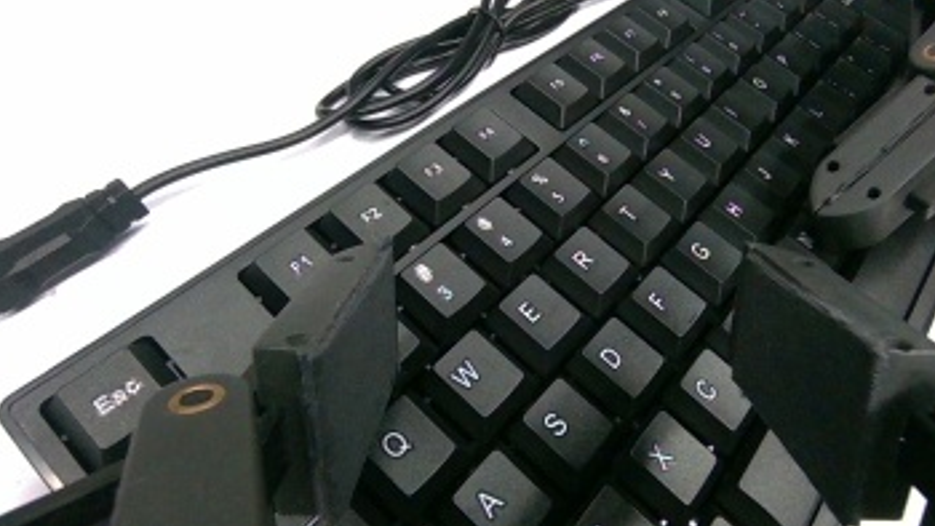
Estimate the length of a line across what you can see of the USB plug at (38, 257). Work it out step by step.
Actual size ≈ 1.2 cm
Endpoints: (25, 231), (52, 283)
Size in the image = √((52 − 25)² + (283 − 231)²) = 59 px
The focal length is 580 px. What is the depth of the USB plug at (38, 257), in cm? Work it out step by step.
Depth = focal length × actual size ÷ size in the image = 580 × 1.2 ÷ 59 = 11.8 cm
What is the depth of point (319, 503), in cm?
6.9
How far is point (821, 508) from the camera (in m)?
0.115
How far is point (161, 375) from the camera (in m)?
0.103
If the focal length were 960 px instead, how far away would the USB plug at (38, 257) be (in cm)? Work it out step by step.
Depth = focal length × actual size ÷ size in the image = 960 × 1.2 ÷ 59 = 19.5 cm
